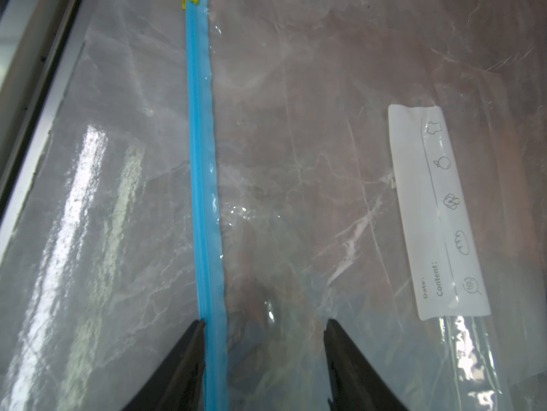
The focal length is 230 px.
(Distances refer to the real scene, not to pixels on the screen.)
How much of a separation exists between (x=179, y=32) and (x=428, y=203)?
200mm

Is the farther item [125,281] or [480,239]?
[480,239]

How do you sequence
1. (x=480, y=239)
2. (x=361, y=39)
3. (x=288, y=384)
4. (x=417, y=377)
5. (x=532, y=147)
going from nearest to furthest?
(x=288, y=384) < (x=417, y=377) < (x=361, y=39) < (x=480, y=239) < (x=532, y=147)

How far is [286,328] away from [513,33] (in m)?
0.425

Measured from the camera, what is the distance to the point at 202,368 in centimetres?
9.1

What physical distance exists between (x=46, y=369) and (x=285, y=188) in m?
0.123

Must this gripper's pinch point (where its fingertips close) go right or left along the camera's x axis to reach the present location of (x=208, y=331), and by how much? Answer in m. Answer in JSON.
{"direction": "left", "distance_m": 0.027}

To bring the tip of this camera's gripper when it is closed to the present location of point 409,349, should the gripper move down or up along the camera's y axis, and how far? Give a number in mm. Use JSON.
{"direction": "down", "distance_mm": 37}

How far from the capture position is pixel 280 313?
121 millimetres

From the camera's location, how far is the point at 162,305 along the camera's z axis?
0.100 m

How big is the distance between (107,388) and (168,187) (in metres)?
0.079

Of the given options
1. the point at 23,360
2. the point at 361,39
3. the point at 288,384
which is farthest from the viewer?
the point at 361,39

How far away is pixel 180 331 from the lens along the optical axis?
4.00 inches

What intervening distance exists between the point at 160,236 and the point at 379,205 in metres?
0.137

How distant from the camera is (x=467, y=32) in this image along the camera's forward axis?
248mm

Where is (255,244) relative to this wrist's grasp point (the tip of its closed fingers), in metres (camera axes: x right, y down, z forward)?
(-0.007, -0.030, 0.025)

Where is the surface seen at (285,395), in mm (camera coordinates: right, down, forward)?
(6, 88, 116)

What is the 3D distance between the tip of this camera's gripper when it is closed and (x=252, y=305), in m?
0.021

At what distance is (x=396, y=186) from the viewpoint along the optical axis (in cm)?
17.0

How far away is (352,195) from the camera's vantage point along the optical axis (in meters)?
0.152

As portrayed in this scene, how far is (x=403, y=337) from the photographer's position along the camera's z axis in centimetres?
15.2

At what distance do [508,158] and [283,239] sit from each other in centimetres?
26.5

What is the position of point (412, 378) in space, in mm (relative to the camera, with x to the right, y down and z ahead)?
(87, 101, 150)

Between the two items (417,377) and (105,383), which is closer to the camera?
(105,383)

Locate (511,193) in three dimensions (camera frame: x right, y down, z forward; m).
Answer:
(0.231, -0.011, 0.232)

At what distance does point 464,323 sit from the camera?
0.177 meters

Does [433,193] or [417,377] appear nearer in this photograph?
[417,377]
